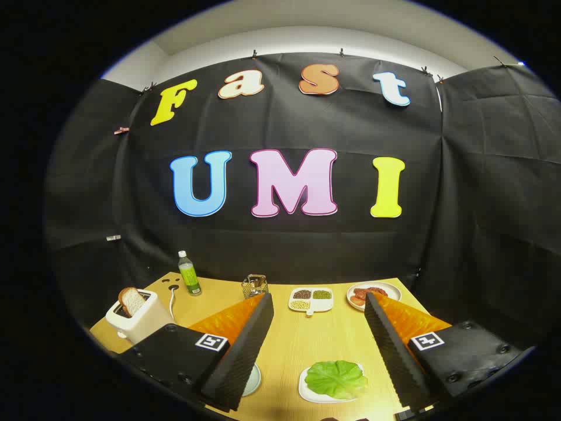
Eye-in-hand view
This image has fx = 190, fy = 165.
> How far does the camera sit from the tabletop @ (318, 345)? Round it.
0.39 m
> Could you estimate how far the surface at (479, 248) is from the camera? Round it.
0.48 m
> Estimate the distance from the camera to the surface at (252, 251). Round it.
0.84 m
